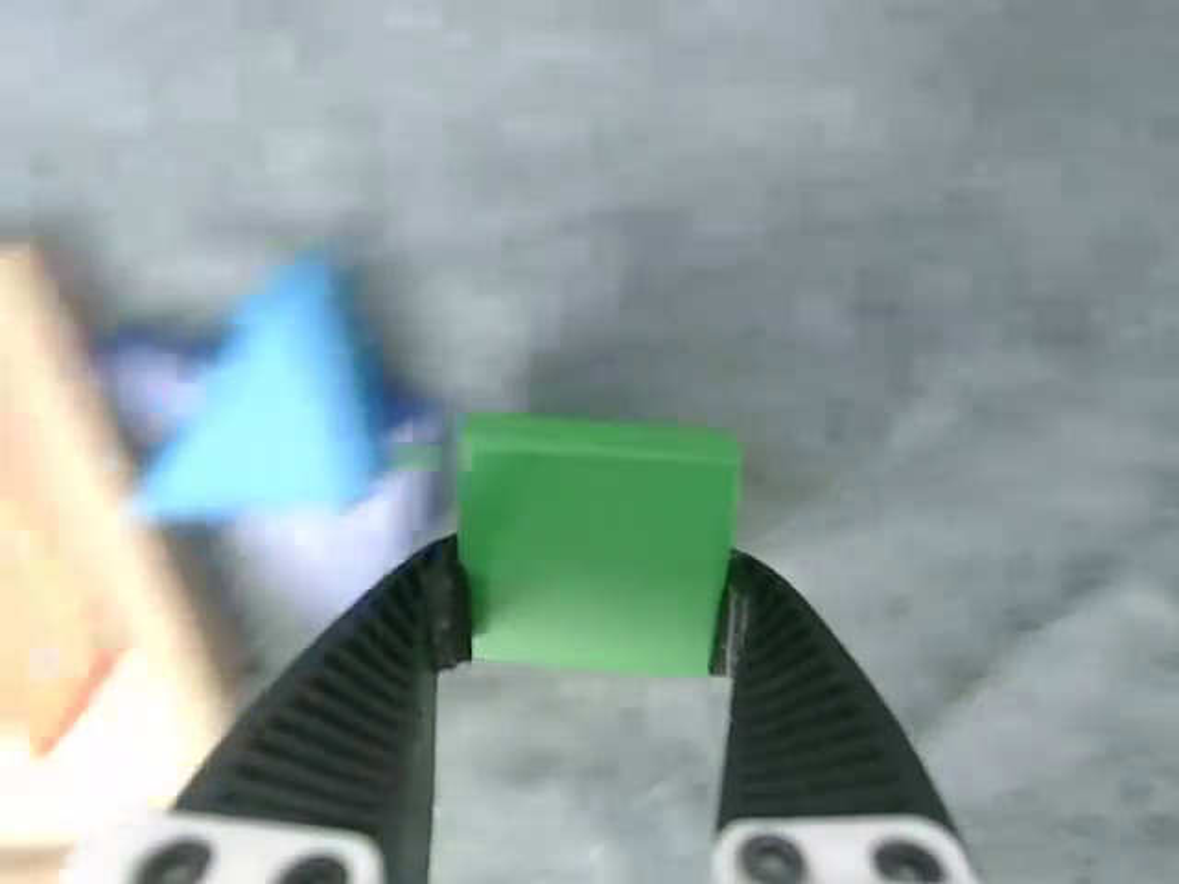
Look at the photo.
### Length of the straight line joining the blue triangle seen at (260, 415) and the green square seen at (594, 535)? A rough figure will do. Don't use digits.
Forty-seven millimetres

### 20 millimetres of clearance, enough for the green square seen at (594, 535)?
No

